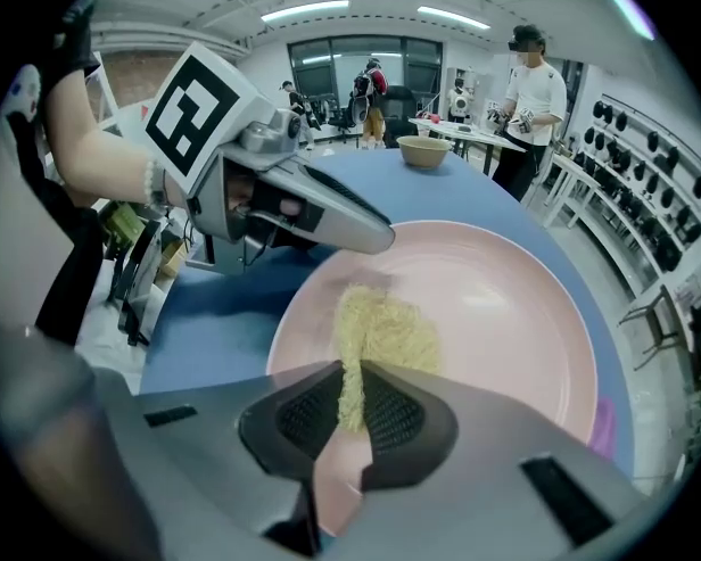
> how far is it the plate located at (x=496, y=311) to the sponge located at (x=377, y=333)
(Unit: mm)
114 mm
> I need to know: is point (x=434, y=156) over 200 mm from the camera? (Y/N)
Y
> Guess how far the sponge located at (x=377, y=333) is from the lens. (Unit: mm)
117 mm
> What's the depth of the plate located at (x=496, y=311) in this frame? (Unit: mm)
126 mm
> Could you check which is nearer to the camera, point (x=437, y=263) or point (x=215, y=194)?
point (x=215, y=194)
> Report the depth value at point (x=223, y=366). (Unit: mm)
128 mm
> What's the range from the camera to point (x=264, y=170)? (Unit: mm)
82 mm
